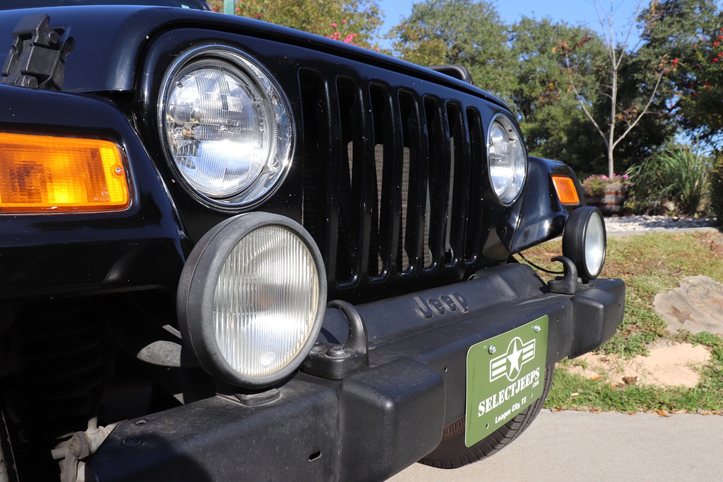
Is the separation between the point at (x=175, y=354) and the camera under 60 cm? Answer yes or no.
No
Which is the closer of the two, the green license plate or the point at (x=154, y=104)? Answer in a sentence.
That's the point at (x=154, y=104).
Is the camera more than 42 cm away from the black driving light housing at (x=252, y=299)? Answer yes or no.
Yes
Is the point at (x=411, y=104) more remote from the camera than the point at (x=312, y=282)? Answer yes or no.
Yes
How distant is the black driving light housing at (x=252, y=299) from the point at (x=154, y=104)? A rough figure will do. Answer in a sentence.
They're about 24 cm apart.
